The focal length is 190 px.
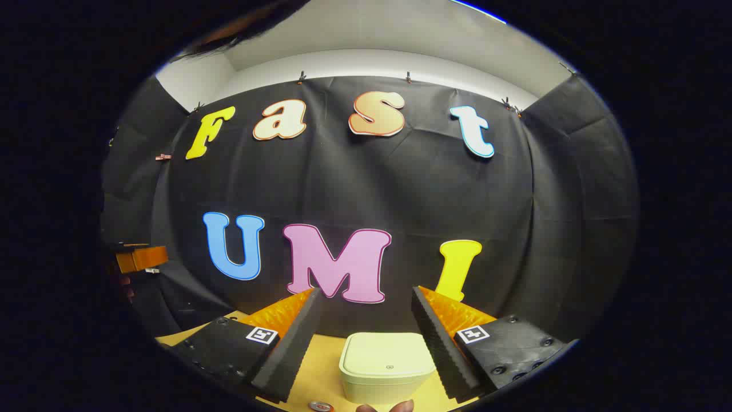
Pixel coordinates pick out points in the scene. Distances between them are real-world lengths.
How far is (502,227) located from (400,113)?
0.599m

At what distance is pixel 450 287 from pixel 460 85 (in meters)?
0.987

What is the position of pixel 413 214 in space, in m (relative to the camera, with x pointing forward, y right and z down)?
(0.550, 0.146, 0.010)

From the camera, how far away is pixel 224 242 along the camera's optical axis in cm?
53.9

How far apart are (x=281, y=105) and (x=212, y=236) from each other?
66.5 centimetres

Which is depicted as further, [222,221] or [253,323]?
[222,221]

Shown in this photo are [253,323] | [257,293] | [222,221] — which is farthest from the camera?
[257,293]

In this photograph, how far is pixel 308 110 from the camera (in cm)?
57.2

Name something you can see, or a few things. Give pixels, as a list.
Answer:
- desktop (320, 372)
- garbage bin (388, 366)

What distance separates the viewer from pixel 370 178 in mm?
559

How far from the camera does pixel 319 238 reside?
55.7 cm

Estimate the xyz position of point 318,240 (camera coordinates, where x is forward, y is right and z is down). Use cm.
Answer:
(55.7, -14.9, 10.2)

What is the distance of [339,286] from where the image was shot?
566 mm

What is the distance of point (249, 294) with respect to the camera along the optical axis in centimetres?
58.8

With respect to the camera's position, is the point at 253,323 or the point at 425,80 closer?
the point at 253,323

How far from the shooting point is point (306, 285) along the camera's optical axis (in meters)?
0.568

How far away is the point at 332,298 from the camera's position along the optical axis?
57.3cm

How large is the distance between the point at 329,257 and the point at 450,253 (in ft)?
1.291
